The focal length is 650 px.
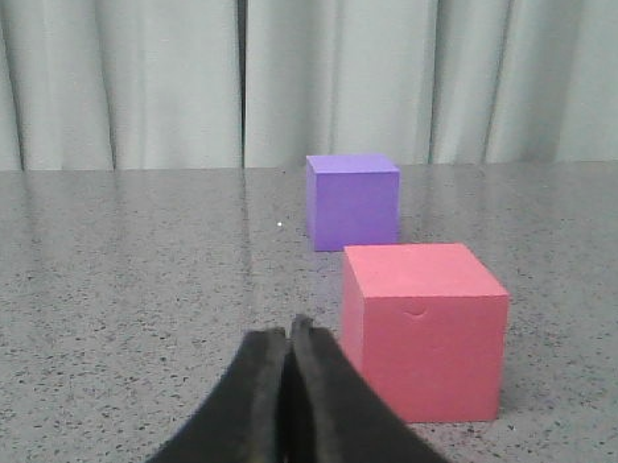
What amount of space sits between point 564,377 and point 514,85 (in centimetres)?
46.7

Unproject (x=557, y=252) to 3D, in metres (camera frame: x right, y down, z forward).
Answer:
(0.180, 0.015, 0.479)

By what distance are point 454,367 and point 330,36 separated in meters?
0.489

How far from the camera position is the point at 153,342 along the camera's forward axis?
1.144ft

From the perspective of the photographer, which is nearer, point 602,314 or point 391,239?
point 602,314

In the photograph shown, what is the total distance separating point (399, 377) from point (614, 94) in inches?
23.40

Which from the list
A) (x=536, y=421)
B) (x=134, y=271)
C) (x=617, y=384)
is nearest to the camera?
(x=536, y=421)

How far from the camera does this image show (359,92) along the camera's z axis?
2.297ft

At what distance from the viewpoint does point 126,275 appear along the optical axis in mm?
437

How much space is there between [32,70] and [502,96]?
1.665 ft

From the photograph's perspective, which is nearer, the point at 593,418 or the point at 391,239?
the point at 593,418

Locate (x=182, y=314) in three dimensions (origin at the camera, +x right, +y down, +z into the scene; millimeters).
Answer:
(-74, 49, 379)

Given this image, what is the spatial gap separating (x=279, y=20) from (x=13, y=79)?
29.0 cm

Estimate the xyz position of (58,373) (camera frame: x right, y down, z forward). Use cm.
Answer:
(-12.4, 7.0, 31.9)

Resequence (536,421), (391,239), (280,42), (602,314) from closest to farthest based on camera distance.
(536,421), (602,314), (391,239), (280,42)

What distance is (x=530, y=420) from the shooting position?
28.5 cm

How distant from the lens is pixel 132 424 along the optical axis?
0.923ft

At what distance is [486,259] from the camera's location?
465 mm

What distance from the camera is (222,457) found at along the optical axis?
75mm

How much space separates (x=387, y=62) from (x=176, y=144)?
246mm

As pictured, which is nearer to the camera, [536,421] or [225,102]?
[536,421]

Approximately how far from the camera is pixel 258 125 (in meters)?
0.704

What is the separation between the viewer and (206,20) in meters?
0.665
